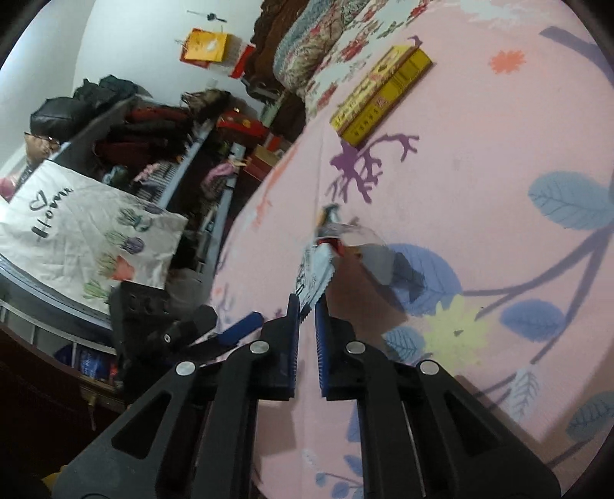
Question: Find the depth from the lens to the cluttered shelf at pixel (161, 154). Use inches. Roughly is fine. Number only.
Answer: 55

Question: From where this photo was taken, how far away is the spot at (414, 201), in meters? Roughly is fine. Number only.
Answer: 0.13

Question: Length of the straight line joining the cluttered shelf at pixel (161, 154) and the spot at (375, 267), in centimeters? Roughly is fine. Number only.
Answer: 182

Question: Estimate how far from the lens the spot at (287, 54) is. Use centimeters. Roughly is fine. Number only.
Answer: 129

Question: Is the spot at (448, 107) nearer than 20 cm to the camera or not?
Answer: yes

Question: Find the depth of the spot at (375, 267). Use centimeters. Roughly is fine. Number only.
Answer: 13

